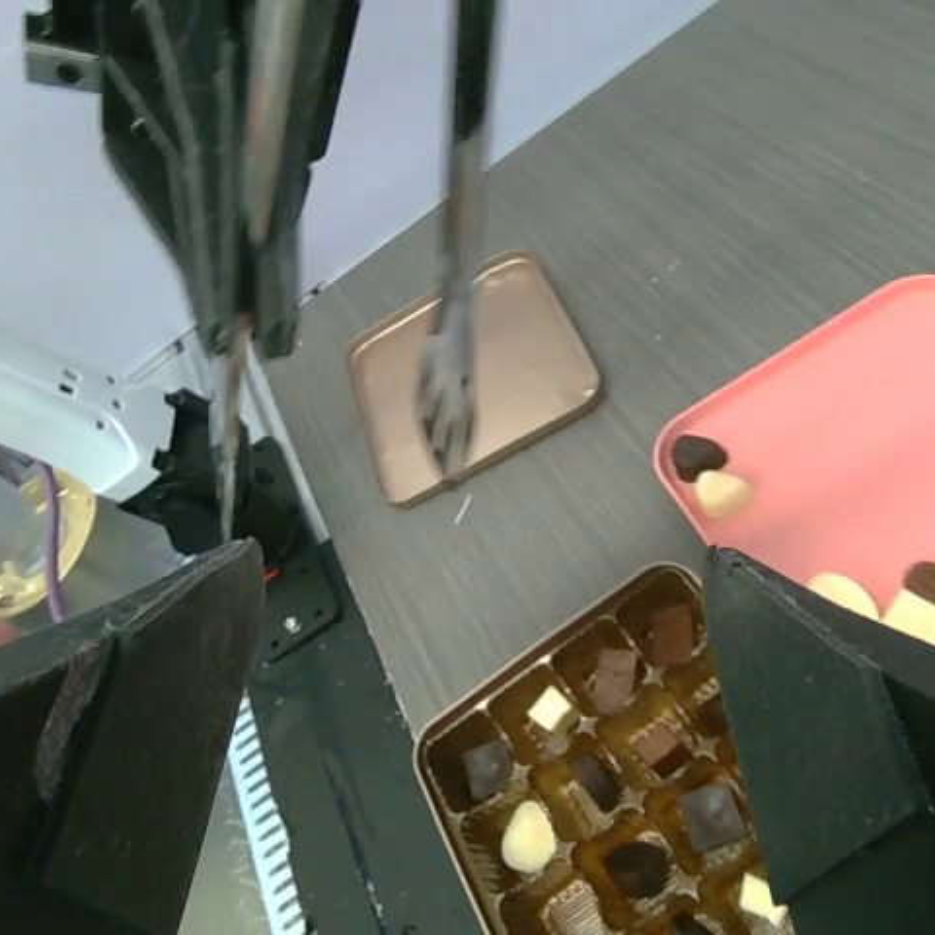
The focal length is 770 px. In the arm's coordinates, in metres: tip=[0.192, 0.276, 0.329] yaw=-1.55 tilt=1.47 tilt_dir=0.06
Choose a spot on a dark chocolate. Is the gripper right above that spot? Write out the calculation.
Dark chocolate: pixel (637, 867)
Going straight down, the gripper lands at: (715, 806)
Gap right in the picture ~ -0.044 m
Gap up in the picture ~ -0.025 m
Picture right, in the arm's axes = (cos(yaw), sin(yaw)) = (cos(-1.55), sin(-1.55)) = (0.021, -1.000)
Picture up, in the arm's axes = (-sin(yaw), cos(yaw)) = (1.000, 0.021)
Move = gap right * picture right + gap up * picture up = -0.044 * (0.021, -1.000) + (-0.025) * (1.000, 0.021) = (-0.026, 0.043) m
Goal = tip + move = (0.192, 0.276) + (-0.026, 0.043) = (0.166, 0.319) m
Distance to move = sqrt((-0.026)**2 + 0.043**2) = 0.050 m
Lined up (within 0.02 m)? 0.050 >= 0.02, so no
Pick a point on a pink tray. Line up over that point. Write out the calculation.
Pink tray: pixel (920, 429)
Going straight down, the gripper lands at: (715, 806)
Gap right in the picture ~ 0.145 m
Gap up in the picture ~ 0.195 m
Picture right, in the arm's axes = (cos(yaw), sin(yaw)) = (cos(-1.55), sin(-1.55)) = (0.021, -1.000)
Picture up, in the arm's axes = (-sin(yaw), cos(yaw)) = (1.000, 0.021)
Move = gap right * picture right + gap up * picture up = 0.145 * (0.021, -1.000) + 0.195 * (1.000, 0.021) = (0.198, -0.141) m
Goal = tip + move = (0.192, 0.276) + (0.198, -0.141) = (0.390, 0.135) m
Distance to move = sqrt(0.198**2 + (-0.141)**2) = 0.243 m
Lined up before moving (within 0.02 m)? 0.243 >= 0.02, so no
